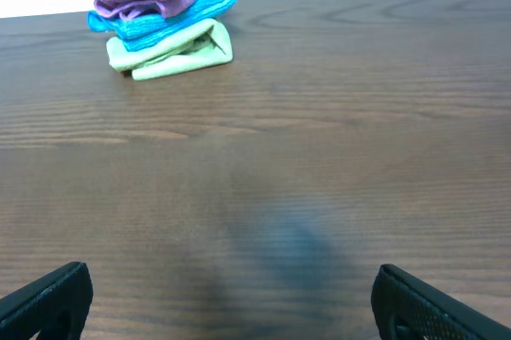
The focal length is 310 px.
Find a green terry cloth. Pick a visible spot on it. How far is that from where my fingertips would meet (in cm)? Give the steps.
Where the fingertips would meet: at (225, 279), depth ≈ 9.5 cm
Green terry cloth: at (195, 48), depth ≈ 39.1 cm
Forward = object depth − fingertip depth = 39.1 − 9.5 = 29.6 cm
Right of the fingertips ≈ -4.1 cm
Down from the fingertips ≈ -18.9 cm
Total distance = √(forward² + right² + down²) = √(29.6² + (-4.1)² + (-18.9)²) = 35.4 cm
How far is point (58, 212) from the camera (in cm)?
26.6
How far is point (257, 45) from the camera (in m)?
0.428
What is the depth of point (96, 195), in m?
0.275
